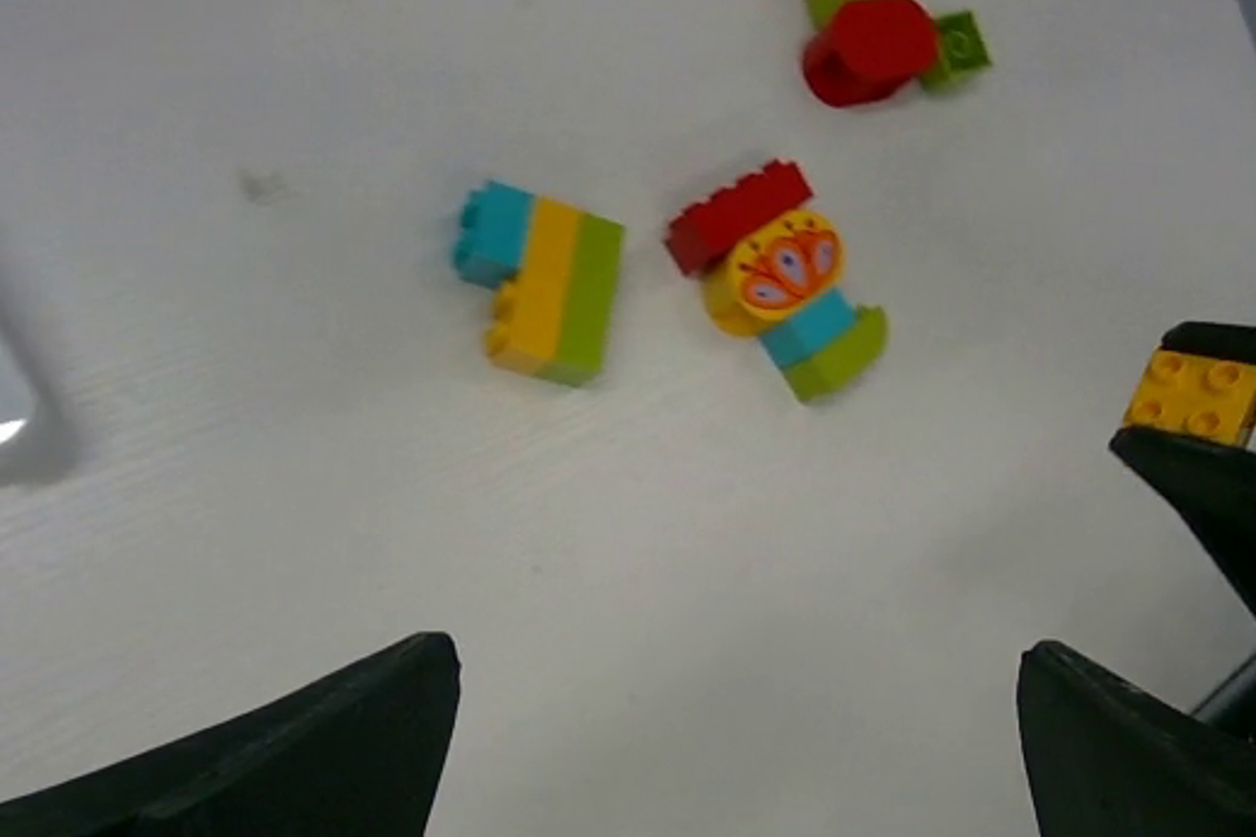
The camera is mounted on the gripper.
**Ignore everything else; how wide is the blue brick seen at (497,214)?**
Close to 2.6 cm.

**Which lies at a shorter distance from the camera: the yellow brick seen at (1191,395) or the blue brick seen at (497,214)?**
That's the yellow brick.

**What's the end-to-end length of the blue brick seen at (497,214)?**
Approximately 3.9 cm.

